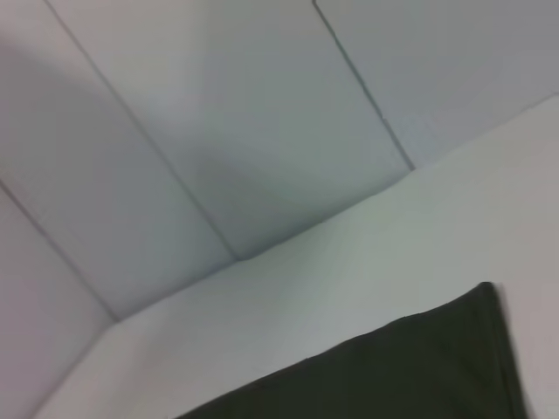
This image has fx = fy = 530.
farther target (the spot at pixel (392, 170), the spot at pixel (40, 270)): The spot at pixel (40, 270).
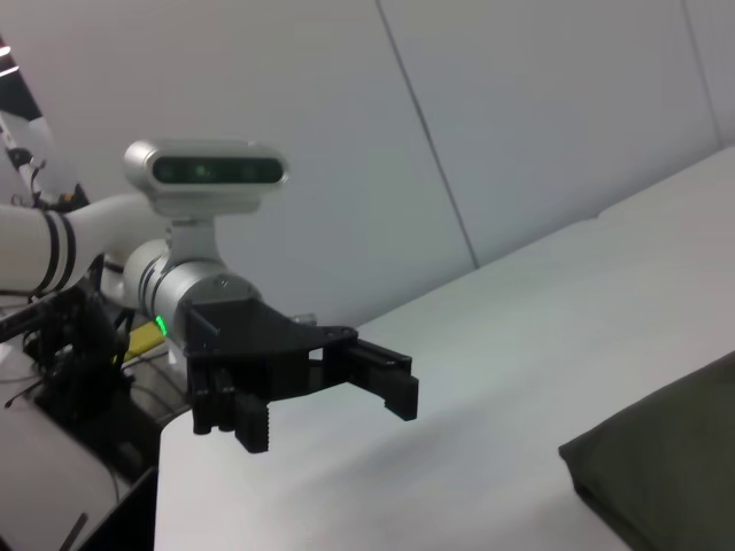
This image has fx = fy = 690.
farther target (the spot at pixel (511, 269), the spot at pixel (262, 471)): The spot at pixel (511, 269).
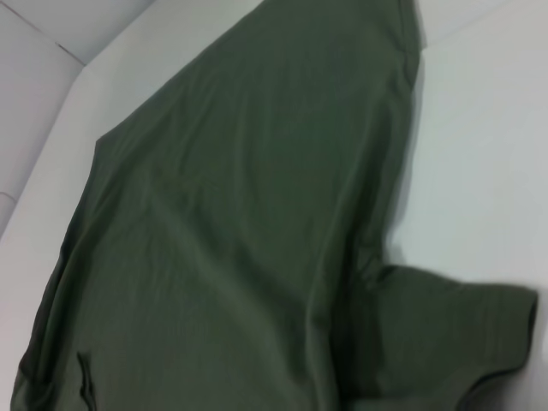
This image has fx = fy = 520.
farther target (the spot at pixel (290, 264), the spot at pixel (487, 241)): The spot at pixel (290, 264).
